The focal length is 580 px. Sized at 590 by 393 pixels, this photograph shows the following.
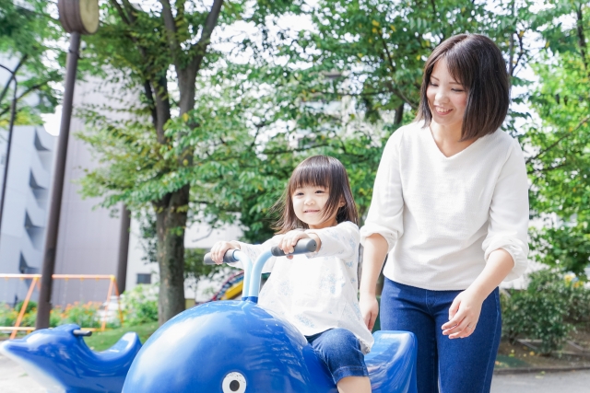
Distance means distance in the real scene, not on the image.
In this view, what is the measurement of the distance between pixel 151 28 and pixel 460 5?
5.09 meters

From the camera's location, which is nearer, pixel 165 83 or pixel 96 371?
pixel 96 371

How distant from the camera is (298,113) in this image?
8.38 m

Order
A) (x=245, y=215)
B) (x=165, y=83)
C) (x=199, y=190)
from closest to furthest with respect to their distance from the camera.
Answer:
(x=165, y=83), (x=199, y=190), (x=245, y=215)

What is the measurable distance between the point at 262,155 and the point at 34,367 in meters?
6.82

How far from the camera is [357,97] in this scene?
30.2 feet

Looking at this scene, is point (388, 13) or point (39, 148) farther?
point (39, 148)

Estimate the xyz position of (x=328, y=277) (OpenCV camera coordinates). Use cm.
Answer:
(12, 30, 215)

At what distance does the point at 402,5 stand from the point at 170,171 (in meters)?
4.24

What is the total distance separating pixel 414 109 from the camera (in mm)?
7914

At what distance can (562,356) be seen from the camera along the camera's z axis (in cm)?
927

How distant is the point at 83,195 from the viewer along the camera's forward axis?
39.7 ft

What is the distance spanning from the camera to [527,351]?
954 centimetres

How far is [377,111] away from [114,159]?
5.20 m

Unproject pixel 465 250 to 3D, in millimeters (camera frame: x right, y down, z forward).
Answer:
(588, 188, 1998)

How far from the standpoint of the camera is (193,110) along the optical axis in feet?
27.7

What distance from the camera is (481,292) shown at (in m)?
1.70

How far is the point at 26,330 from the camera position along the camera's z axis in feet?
35.3

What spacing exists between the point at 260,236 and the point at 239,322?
49.6 ft

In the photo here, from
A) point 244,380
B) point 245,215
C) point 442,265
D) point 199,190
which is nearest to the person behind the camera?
point 244,380

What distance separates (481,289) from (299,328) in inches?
26.1

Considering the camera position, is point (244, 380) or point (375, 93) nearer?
point (244, 380)

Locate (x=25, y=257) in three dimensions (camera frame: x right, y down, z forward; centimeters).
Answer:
(-1027, 232, 2202)
